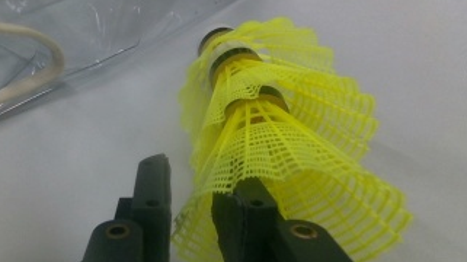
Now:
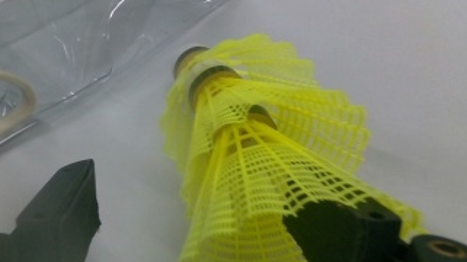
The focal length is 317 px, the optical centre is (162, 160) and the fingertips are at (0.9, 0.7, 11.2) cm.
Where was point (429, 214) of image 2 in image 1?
[425, 210]
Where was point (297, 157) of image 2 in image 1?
[298, 135]
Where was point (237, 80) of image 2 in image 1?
[258, 63]
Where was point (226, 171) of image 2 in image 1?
[231, 142]
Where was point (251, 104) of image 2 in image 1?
[264, 83]
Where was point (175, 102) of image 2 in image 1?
[195, 79]
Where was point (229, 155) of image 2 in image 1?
[237, 129]
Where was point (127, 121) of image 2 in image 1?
[148, 93]
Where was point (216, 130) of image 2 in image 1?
[228, 104]
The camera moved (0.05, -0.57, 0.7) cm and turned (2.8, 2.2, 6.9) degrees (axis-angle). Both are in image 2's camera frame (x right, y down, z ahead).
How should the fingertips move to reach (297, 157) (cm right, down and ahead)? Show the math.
Match in image 1: (298, 135)
Lens distortion: small
With the camera's turn undone = (298, 135) rotated by (-2.8, -2.2, -6.9) degrees = (280, 136)
Parallax in y = 136 - 157 = -21 px
Pixels from centre = 136 - 160 = -24 px
Depth = (focal length × move down - pixels from centre × move ahead) / parallax = (317 × (-0.57) - (-24) × 0.7) / (-21) = (-180.69 - (-16.8)) / (-21) = -163.89 / (-21) = 7.8 cm
Right of the camera = (x - centre x) × depth / focal length = (297 - 162) × 7.8 / 317 = 3.3 cm
Down from the camera = (y - centre y) × depth / focal length = (157 - 160) × 7.8 / 317 = -0.1 cm
Offset = (right, down, depth) - fingertips = (3.3, -0.1, 7.8) - (0.9, 0.7, 11.2) = (2.4, -0.8, -3.4) cm
Between the fingers? maybe
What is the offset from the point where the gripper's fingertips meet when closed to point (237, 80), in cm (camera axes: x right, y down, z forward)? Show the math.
Match in image 1: (258, 63)
Lens distortion: small
With the camera's turn undone = (258, 63) rotated by (-2.8, -2.2, -6.9) degrees = (233, 71)
Parallax in y = 71 - 80 = -9 px, too small to triangulate
Depth ≈ 13.0 cm
Right of the camera = (x - centre x) × depth / focal length = (237 - 162) × 13.0 / 317 = 3.1 cm
Down from the camera = (y - centre y) × depth / focal length = (80 - 160) × 13.0 / 317 = -3.3 cm
Offset = (right, down, depth) - fingertips = (3.1, -3.3, 13.0) - (0.9, 0.7, 11.2) = (2.2, -4.0, 1.8) cm
Between the fingers? no
